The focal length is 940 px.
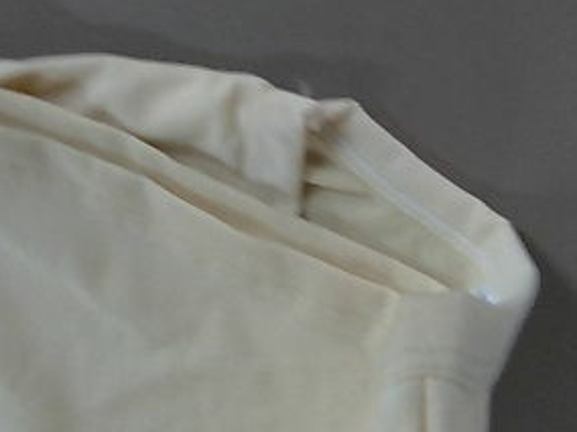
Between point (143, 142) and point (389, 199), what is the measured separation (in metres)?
0.074

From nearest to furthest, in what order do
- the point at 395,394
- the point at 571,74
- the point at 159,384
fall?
the point at 395,394 < the point at 571,74 < the point at 159,384

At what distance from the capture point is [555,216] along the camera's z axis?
0.276 meters

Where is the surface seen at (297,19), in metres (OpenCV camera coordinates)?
(0.003, -0.060, 0.280)

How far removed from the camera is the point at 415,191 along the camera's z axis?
0.269m

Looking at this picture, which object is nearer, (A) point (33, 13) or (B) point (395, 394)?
(B) point (395, 394)

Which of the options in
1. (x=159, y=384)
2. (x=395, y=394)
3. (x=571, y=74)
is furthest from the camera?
(x=159, y=384)

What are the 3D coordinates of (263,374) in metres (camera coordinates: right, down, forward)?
(-0.007, 0.046, 0.280)

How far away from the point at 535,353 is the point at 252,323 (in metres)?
0.085

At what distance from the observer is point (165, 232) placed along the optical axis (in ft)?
0.910

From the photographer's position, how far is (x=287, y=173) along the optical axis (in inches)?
10.59

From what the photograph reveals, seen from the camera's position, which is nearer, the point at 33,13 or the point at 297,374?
the point at 297,374

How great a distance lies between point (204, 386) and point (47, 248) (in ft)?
0.206

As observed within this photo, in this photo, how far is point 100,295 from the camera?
0.940ft

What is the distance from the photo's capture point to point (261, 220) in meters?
0.271

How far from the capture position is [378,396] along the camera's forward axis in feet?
0.868

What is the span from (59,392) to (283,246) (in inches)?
3.45

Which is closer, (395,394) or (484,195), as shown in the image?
(395,394)

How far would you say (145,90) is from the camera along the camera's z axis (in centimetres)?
27.8

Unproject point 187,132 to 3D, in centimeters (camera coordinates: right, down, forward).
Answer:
(-2.9, -2.4, 27.4)

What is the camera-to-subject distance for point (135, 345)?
28.8 cm

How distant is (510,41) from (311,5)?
60mm

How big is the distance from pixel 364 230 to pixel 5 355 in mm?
121
